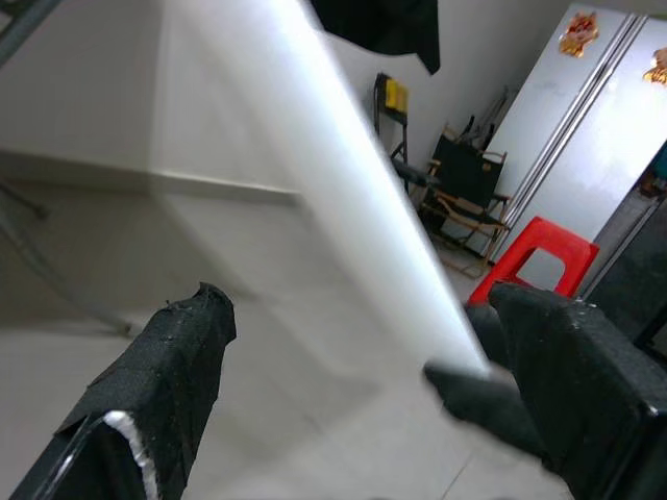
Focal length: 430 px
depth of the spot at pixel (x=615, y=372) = 6.5 centimetres
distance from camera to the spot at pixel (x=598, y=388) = 6.7 centimetres
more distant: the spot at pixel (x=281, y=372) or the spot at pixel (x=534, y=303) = the spot at pixel (x=281, y=372)
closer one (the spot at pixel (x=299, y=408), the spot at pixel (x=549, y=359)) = the spot at pixel (x=549, y=359)
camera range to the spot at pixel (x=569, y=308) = 8.1 centimetres
